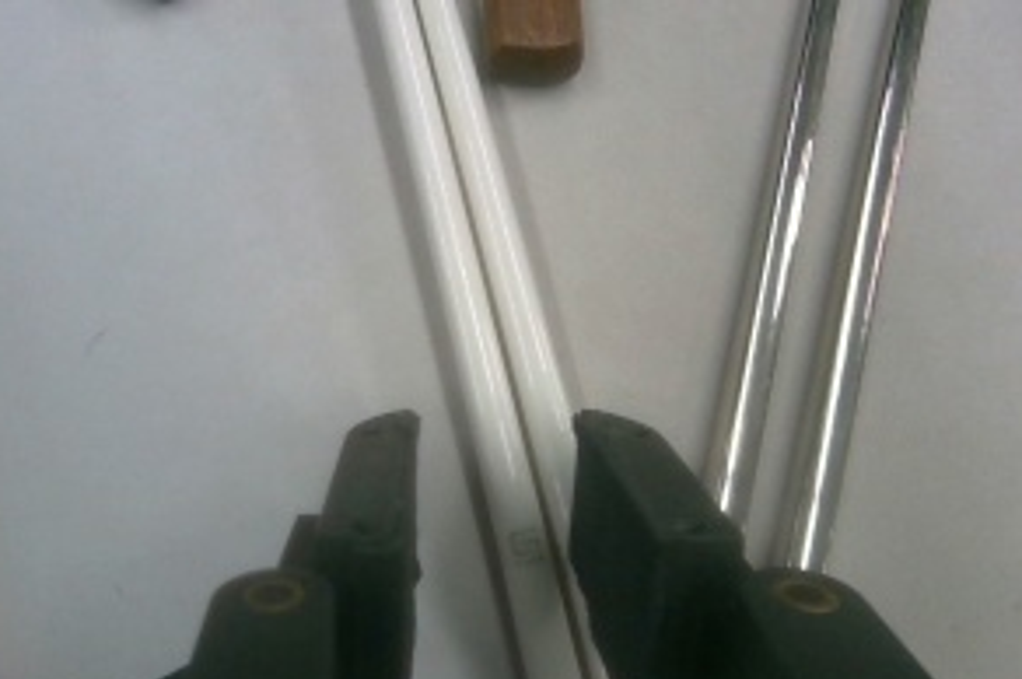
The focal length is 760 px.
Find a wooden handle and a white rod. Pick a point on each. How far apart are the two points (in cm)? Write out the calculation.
Wooden handle: pixel (537, 33), depth ≈ 12.4 cm
White rod: pixel (530, 579), depth ≈ 11.9 cm
Gap across the image ≈ 8.8 cm
Depth gap = 12.4 - 11.9 = 0.5 cm
Total distance = √(gap across the image² + depth gap²) = √(8.8² + 0.5²) = 8.8 cm
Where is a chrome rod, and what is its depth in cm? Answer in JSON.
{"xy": [803, 537], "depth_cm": 12.0}
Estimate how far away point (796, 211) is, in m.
0.129
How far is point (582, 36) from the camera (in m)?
0.124
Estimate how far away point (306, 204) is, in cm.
12.8
